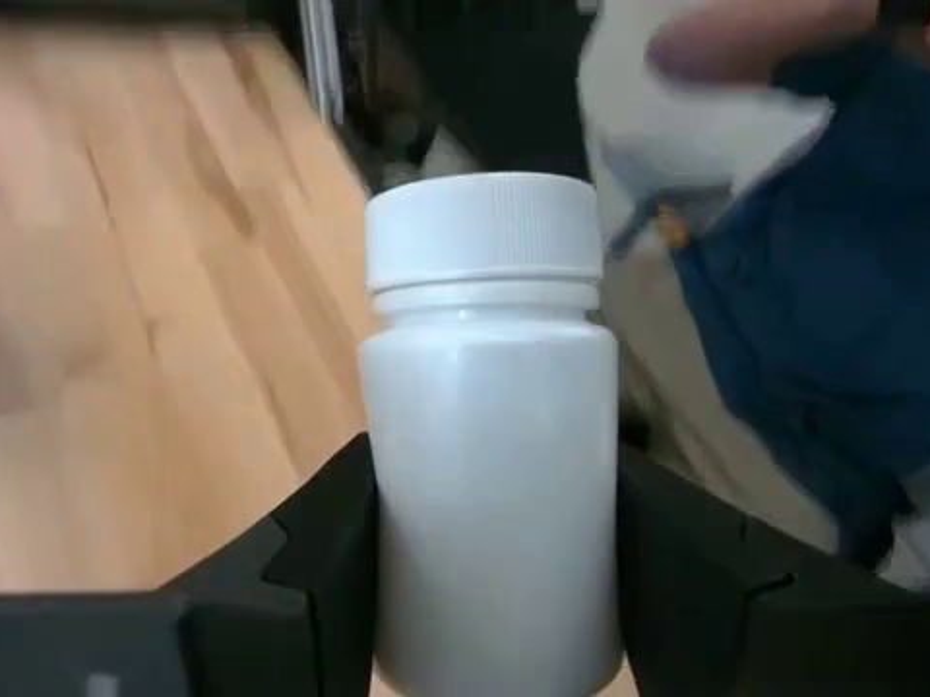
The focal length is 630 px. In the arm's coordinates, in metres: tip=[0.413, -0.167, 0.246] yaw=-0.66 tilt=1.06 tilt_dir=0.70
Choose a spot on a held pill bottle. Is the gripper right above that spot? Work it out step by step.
Held pill bottle: at (489, 446)
Going straight down, the gripper lands at: (489, 464)
Error right in the image ≈ -0.012 m
Error up in the image ≈ -0.013 m (as if seen from straight overhead; perspective puts the point's pixel above the landing spot)
Image right, in the arm's axes = (cos(yaw), sin(yaw)) = (cos(-0.66), sin(-0.66)) = (0.790, -0.613)
Image up, in the arm's axes = (-sin(yaw), cos(yaw)) = (0.613, 0.790)
Move = error right × image right + error up × image up = -0.012 × (0.790, -0.613) + (-0.013) × (0.613, 0.790) = (-0.017, -0.003) m
New position = tip + move = (0.413, -0.167) + (-0.017, -0.003) = (0.396, -0.170) m
Distance to move = √((-0.017)² + (-0.003)²) = 0.017 m
Lined up (within 0.02 m)? 0.017 < 0.02, so yes
